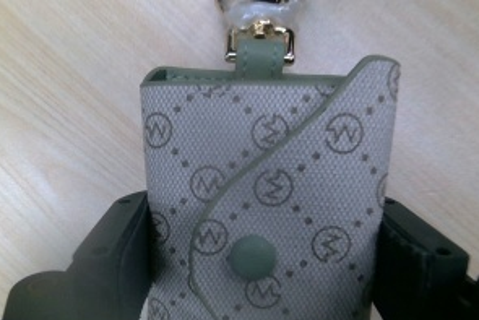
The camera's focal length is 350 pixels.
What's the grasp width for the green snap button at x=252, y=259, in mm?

about 10 mm

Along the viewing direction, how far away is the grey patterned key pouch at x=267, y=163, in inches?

about 2.9 in

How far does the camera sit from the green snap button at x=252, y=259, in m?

about 0.077 m

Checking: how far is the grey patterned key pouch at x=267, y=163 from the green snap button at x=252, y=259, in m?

about 0.021 m

